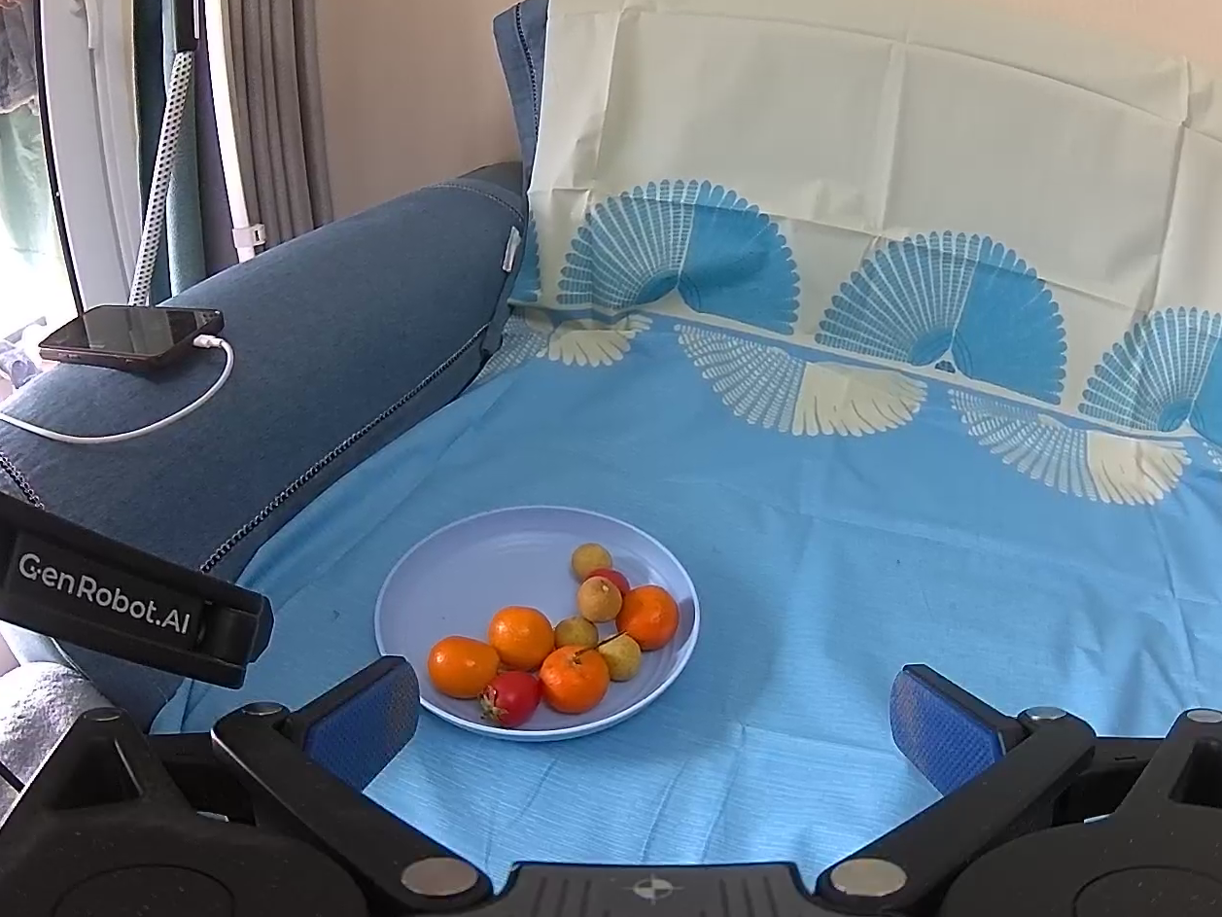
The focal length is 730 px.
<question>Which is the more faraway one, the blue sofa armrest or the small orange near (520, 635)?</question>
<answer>The farther one is the blue sofa armrest.</answer>
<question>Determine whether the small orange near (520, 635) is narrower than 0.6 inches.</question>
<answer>No</answer>
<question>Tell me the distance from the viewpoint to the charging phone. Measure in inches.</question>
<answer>16 inches.</answer>
